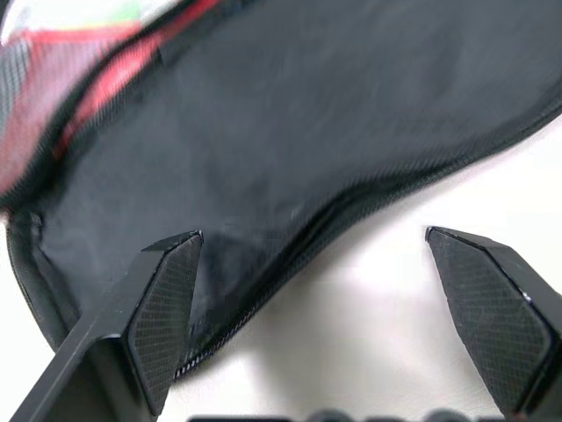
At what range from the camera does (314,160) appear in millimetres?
117

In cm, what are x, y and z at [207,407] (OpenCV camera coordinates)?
(-2.0, 5.8, 10.1)

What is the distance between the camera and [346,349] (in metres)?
0.099

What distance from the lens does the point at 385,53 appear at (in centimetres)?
13.0

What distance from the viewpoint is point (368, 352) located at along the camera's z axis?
0.097m

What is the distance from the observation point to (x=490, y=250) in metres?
0.077

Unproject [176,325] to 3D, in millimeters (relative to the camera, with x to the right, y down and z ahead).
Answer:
(-23, 26, 80)

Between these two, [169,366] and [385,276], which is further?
[385,276]

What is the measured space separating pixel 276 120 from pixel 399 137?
46mm

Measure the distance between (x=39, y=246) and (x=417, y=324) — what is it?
14.7 cm

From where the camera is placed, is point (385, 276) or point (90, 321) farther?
point (385, 276)

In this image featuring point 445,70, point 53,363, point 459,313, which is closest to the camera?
point 53,363

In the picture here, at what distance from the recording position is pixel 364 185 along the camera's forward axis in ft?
0.358

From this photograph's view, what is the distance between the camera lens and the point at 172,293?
78mm

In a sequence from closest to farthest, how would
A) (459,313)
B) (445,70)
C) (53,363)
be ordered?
(53,363) < (459,313) < (445,70)

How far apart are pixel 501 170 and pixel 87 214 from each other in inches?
6.06

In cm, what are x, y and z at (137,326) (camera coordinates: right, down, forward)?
(-2.5, 2.0, 6.1)

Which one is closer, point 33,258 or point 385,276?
point 385,276

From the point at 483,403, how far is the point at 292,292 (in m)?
0.057

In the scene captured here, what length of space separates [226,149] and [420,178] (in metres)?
0.071

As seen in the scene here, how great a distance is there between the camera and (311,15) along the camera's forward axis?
0.497ft

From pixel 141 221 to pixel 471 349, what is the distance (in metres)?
0.115

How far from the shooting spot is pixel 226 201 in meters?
0.123
